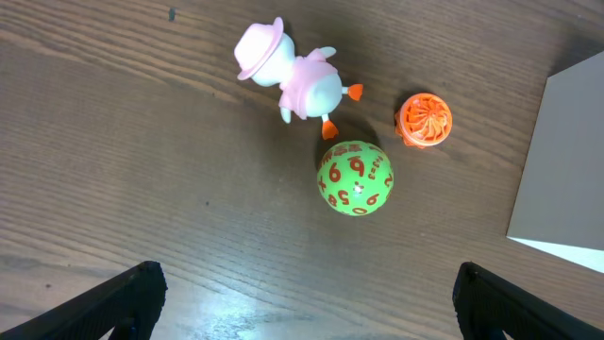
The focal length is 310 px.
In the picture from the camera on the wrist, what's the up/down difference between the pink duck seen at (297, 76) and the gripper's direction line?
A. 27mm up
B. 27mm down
A.
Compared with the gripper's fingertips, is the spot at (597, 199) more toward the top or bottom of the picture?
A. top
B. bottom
A.
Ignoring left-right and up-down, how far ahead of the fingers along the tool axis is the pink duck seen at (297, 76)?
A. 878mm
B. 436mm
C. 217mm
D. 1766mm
C.
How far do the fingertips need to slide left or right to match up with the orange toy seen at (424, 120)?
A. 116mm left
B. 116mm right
B.
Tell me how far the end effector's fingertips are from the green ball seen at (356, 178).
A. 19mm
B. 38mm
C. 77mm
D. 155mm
D.
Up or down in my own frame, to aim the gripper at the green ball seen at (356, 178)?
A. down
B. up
A.
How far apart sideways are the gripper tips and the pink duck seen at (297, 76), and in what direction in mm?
6mm left
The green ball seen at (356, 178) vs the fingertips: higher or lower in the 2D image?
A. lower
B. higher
B.
